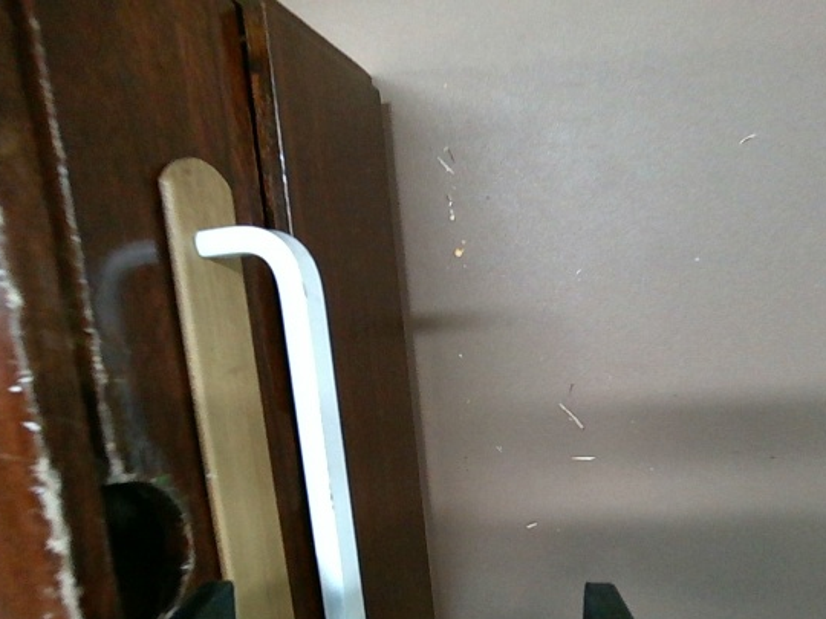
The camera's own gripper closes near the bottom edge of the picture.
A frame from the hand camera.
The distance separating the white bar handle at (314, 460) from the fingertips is 1.8 inches.
